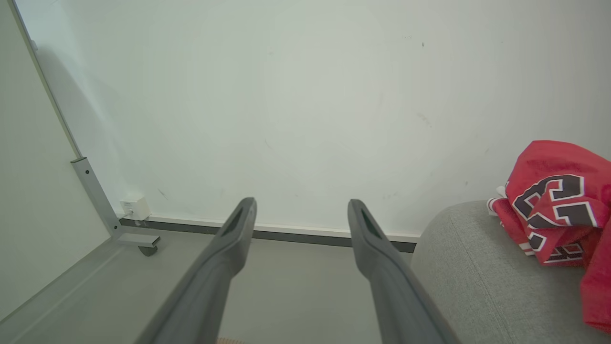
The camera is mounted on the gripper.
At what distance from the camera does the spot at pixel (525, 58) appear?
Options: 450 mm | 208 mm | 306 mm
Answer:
450 mm
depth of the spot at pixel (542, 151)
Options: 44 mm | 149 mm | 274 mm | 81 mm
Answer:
274 mm
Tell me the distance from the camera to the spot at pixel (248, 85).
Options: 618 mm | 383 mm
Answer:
618 mm
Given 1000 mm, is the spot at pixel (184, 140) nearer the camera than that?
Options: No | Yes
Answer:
Yes
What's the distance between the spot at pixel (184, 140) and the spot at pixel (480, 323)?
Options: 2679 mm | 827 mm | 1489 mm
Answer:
827 mm
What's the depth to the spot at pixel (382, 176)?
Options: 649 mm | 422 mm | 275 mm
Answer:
649 mm
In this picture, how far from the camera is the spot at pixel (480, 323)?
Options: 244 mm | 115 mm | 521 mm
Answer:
244 mm
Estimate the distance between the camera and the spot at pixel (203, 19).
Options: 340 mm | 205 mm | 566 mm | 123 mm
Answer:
566 mm
